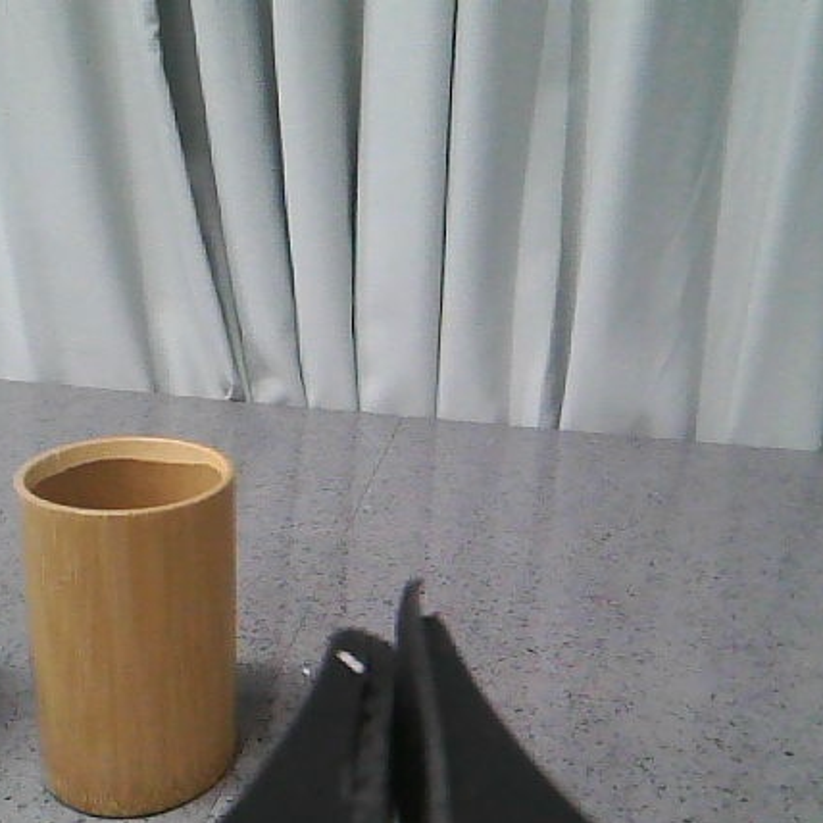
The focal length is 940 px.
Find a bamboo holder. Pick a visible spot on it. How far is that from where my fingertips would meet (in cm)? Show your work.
Where the fingertips would meet: pixel (397, 699), depth ≈ 11.7 cm
Bamboo holder: pixel (129, 514), depth ≈ 33.2 cm
Ahead = object depth − fingertip depth = 33.2 − 11.7 = 21.5 cm
Right of the fingertips ≈ -8.8 cm
Down from the fingertips ≈ -0.6 cm
Total distance = √(ahead² + right² + down²) = √(21.5² + (-8.8)² + (-0.6)²) = 23.2 cm
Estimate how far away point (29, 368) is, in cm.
90.0
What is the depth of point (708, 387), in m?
0.802
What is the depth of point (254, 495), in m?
0.672
